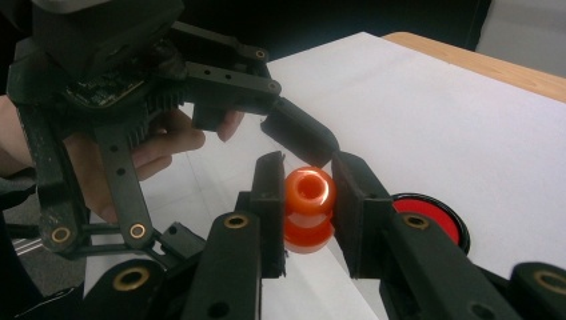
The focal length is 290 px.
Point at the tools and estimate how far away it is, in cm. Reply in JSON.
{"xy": [307, 200], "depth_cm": 9.2}
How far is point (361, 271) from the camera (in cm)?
7.7
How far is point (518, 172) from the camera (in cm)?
25.3
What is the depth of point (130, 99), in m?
0.116
